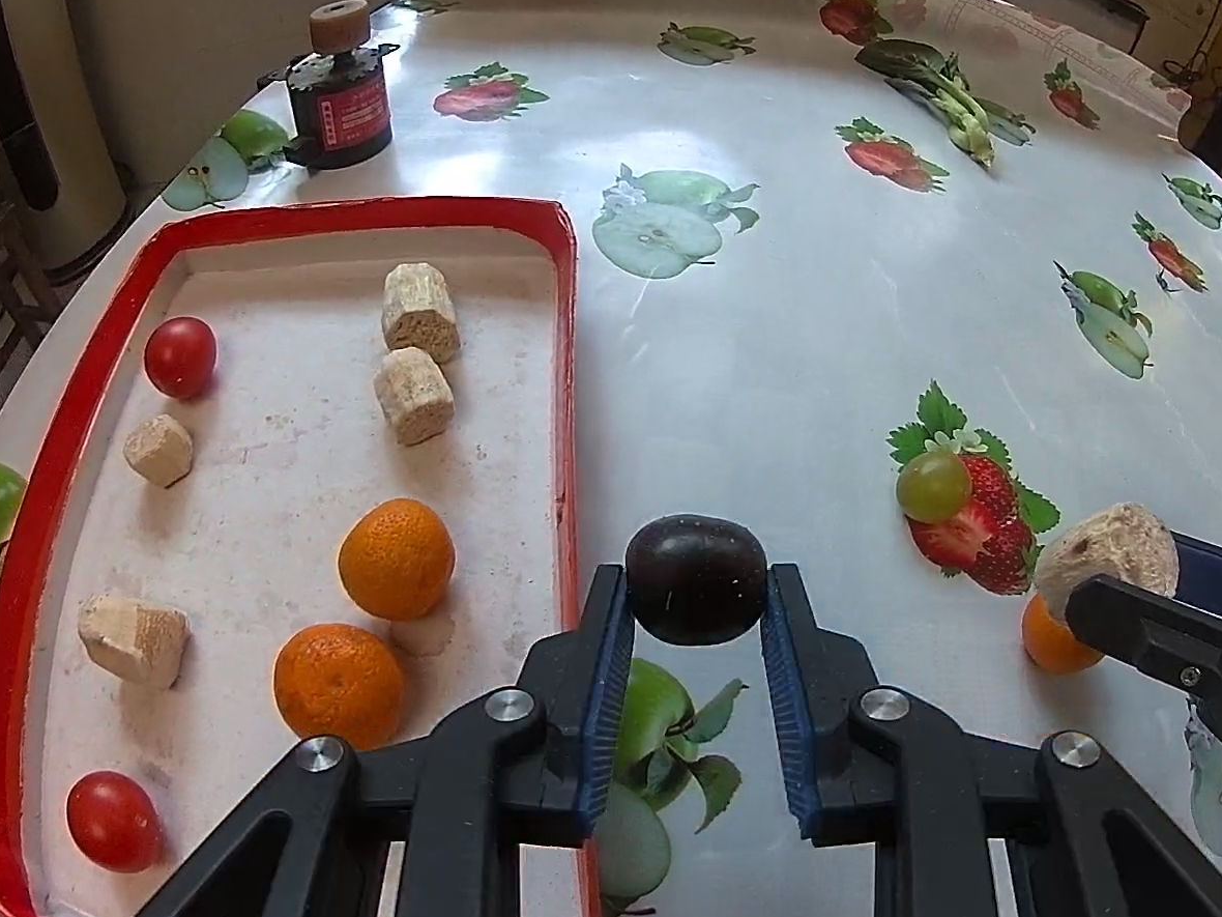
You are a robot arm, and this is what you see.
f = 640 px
If the hand sits mid-frame, which side of it, right or left, has more room to spare because of the cork lid?
1: right
2: left
1

With the least rotation, the arm should get the cork lid off the edge of the image. Should the camera yaw right or left?
1: right
2: left
1

